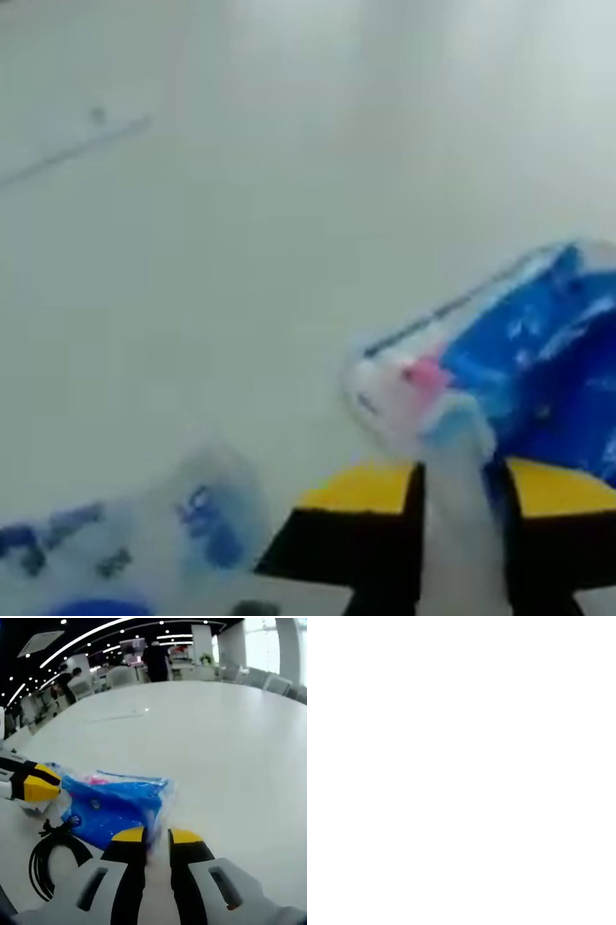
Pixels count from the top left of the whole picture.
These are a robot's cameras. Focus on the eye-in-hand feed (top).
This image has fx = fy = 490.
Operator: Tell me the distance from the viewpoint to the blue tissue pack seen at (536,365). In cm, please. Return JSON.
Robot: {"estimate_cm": 14.1}
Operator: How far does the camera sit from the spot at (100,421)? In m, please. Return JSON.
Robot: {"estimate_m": 0.174}
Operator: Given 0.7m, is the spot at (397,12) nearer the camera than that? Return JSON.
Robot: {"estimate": true}
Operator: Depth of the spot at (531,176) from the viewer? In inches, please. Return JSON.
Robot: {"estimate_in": 11.1}
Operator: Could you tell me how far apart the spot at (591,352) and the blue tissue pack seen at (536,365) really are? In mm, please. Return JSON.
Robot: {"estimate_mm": 44}
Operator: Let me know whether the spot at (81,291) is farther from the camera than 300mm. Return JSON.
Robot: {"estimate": false}
